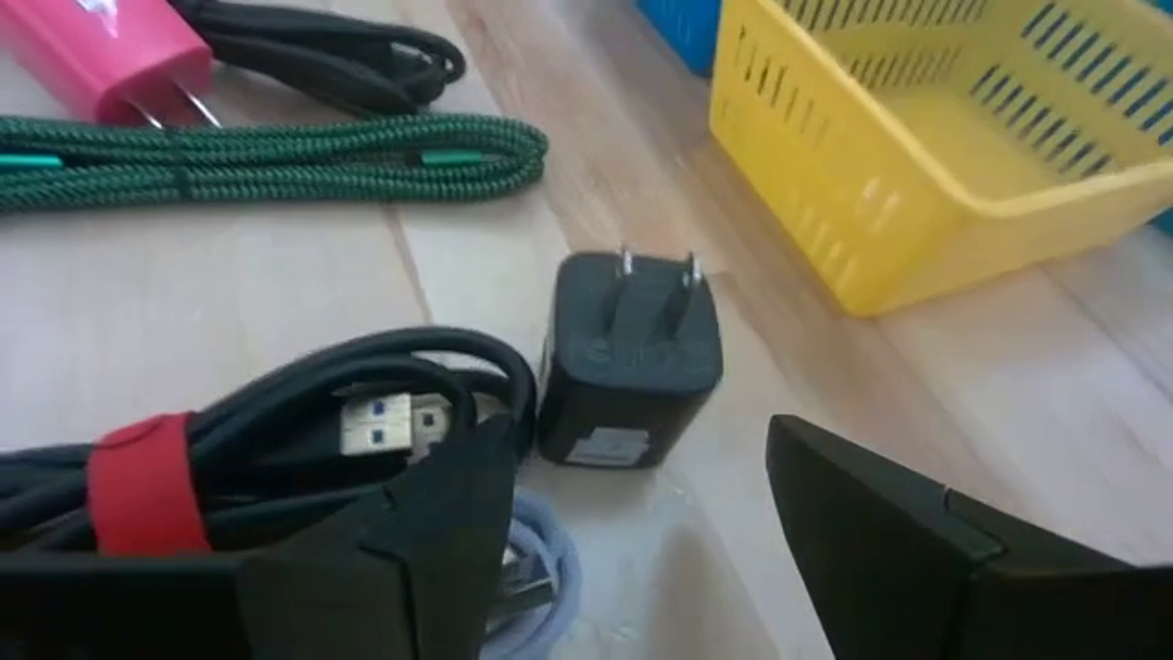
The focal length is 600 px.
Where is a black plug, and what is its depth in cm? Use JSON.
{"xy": [629, 358], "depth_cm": 11.3}
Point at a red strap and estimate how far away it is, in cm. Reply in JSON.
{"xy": [138, 486], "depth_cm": 9.8}
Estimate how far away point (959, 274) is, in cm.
17.3
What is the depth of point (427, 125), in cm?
17.0
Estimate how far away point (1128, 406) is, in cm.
18.3
